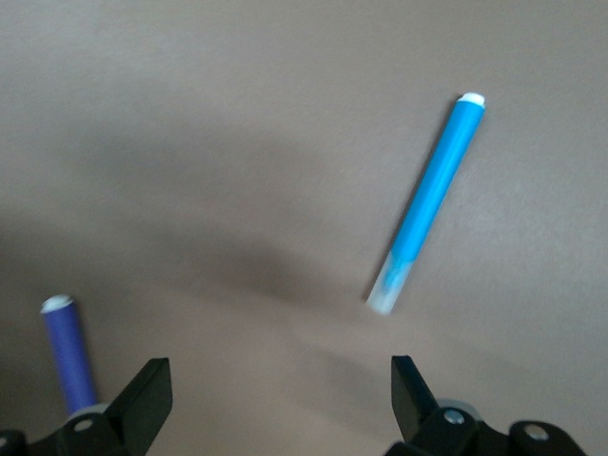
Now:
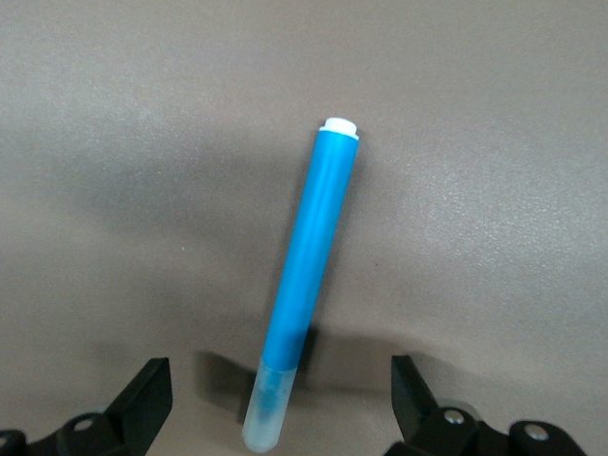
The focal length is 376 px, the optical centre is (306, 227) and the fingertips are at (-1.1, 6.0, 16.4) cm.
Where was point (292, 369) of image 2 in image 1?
[411, 262]
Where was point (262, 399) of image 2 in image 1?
[389, 279]
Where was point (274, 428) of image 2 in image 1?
[391, 300]
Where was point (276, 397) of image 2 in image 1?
[396, 280]
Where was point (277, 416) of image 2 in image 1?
[394, 293]
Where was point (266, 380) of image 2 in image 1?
[394, 266]
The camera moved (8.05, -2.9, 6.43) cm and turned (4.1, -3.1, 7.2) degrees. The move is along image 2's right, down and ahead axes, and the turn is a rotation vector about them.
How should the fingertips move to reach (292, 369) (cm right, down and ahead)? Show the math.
In image 1: (411, 262)
Lens distortion: small
Without the rotation = (411, 262) rotated by (-4.1, 3.1, -7.2) degrees = (440, 275)
Shift in x = 440 - 292 = 148 px
Pixels from centre = 440 - 306 = 134 px
Depth = (focal length × move right - pixels from centre × move ahead) / shift = (376 × 8.05 - 134 × 6.43) / 148 = (3026.8 - 861.62) / 148 = 2165.18 / 148 = 14.6 cm
Right of the camera = (x - centre x) × depth / focal length = (292 - 306) × 14.6 / 376 = -0.5 cm
Down from the camera = (y - centre y) × depth / focal length = (369 - 227) × 14.6 / 376 = 5.5 cm
From the fingertips = (right, down, depth) - fingertips = (-0.5, 5.5, 14.6) - (-1.1, 6.0, 16.4) = (0.6, -0.5, -1.8) cm
Between the fingers? yes
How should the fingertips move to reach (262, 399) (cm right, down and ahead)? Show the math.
In image 1: (389, 279)
Lens distortion: small
Without the rotation = (389, 279) rotated by (-4.1, 3.1, -7.2) degrees = (419, 295)
Shift in x = 419 - 262 = 157 px
Pixels from centre = 419 - 306 = 113 px
Depth = (focal length × move right - pixels from centre × move ahead) / shift = (376 × 8.05 - 113 × 6.43) / 157 = (3026.8 - 726.59) / 157 = 2300.21 / 157 = 14.7 cm
Right of the camera = (x - centre x) × depth / focal length = (262 - 306) × 14.7 / 376 = -1.7 cm
Down from the camera = (y - centre y) × depth / focal length = (399 - 227) × 14.7 / 376 = 6.7 cm
From the fingertips = (right, down, depth) - fingertips = (-1.7, 6.7, 14.7) - (-1.1, 6.0, 16.4) = (-0.6, 0.7, -1.7) cm
Between the fingers? yes
